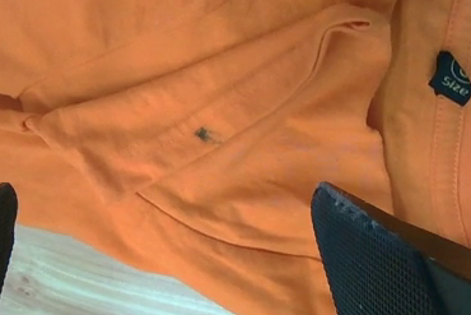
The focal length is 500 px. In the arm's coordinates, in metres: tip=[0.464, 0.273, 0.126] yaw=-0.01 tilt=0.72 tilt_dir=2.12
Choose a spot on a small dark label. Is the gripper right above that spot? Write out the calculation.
Small dark label: pixel (449, 80)
Going straight down, the gripper lands at: (244, 128)
Error right in the picture: about 0.080 m
Error up in the picture: about 0.027 m
Picture right, in the arm's axes = (cos(yaw), sin(yaw)) = (cos(-0.01), sin(-0.01)) = (1.000, -0.010)
Picture up, in the arm's axes = (-sin(yaw), cos(yaw)) = (0.010, 1.000)
Move = error right * picture right + error up * picture up = 0.080 * (1.000, -0.010) + 0.027 * (0.010, 1.000) = (0.080, 0.026) m
Goal = tip + move = (0.464, 0.273) + (0.080, 0.026) = (0.544, 0.299) m
Distance to move = sqrt(0.080^2 + 0.026^2) = 0.084 m
Lined up (within 0.02 m)? 0.084 >= 0.02, so no
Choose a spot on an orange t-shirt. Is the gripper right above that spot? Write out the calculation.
Orange t-shirt: pixel (167, 54)
Going straight down, the gripper lands at: (244, 128)
Error right in the picture: about -0.042 m
Error up in the picture: about 0.031 m
Picture right, in the arm's axes = (cos(yaw), sin(yaw)) = (cos(-0.01), sin(-0.01)) = (1.000, -0.010)
Picture up, in the arm's axes = (-sin(yaw), cos(yaw)) = (0.010, 1.000)
Move = error right * picture right + error up * picture up = -0.042 * (1.000, -0.010) + 0.031 * (0.010, 1.000) = (-0.042, 0.031) m
Goal = tip + move = (0.464, 0.273) + (-0.042, 0.031) = (0.422, 0.304) m
Distance to move = sqrt((-0.042)^2 + 0.031^2) = 0.052 m
Lined up (within 0.02 m)? 0.052 >= 0.02, so no
